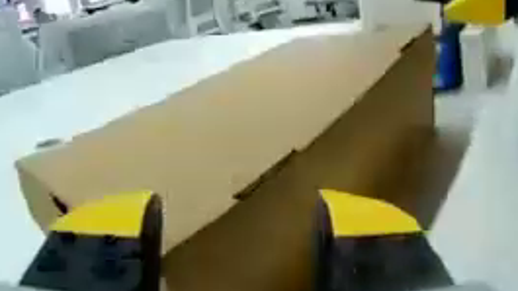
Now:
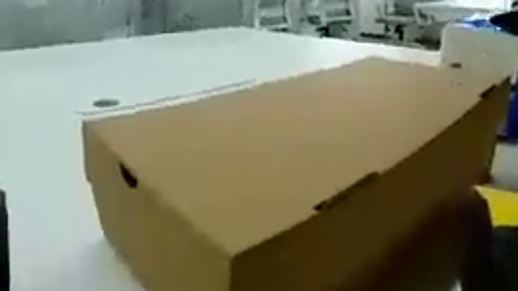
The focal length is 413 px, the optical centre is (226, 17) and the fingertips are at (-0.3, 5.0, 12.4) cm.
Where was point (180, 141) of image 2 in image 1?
[107, 160]
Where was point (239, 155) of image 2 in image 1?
[161, 159]
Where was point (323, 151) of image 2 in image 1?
[243, 138]
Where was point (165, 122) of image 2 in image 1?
[89, 143]
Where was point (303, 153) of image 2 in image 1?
[224, 144]
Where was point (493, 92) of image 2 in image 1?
[414, 46]
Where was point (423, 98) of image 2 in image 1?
[342, 66]
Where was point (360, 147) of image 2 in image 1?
[283, 127]
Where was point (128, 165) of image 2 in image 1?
[56, 193]
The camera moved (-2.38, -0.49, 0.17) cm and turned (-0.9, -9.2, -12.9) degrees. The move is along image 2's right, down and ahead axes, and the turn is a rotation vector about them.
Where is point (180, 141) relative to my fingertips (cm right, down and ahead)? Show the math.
Same point in image 1: (107, 160)
Lens distortion: too large to triangulate
Estimated depth ≈ 20.6 cm
Right of the camera ≈ -2.4 cm
Down from the camera ≈ 6.4 cm
From the fingertips = (right, down, depth) - fingertips = (-2.4, 6.4, 20.6) - (-0.3, 5.0, 12.4) = (-2.1, 1.4, 8.2) cm
Is that point where the fingertips would close? no
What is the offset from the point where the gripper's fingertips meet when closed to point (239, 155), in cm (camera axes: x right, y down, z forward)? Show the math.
Same point in image 1: (161, 159)
Lens distortion: too large to triangulate
Estimated depth ≈ 19.1 cm
Right of the camera ≈ 0.6 cm
Down from the camera ≈ 6.7 cm
From the fingertips = (right, down, depth) - fingertips = (0.6, 6.7, 19.1) - (-0.3, 5.0, 12.4) = (0.9, 1.7, 6.7) cm
Is that point where the fingertips would close? no
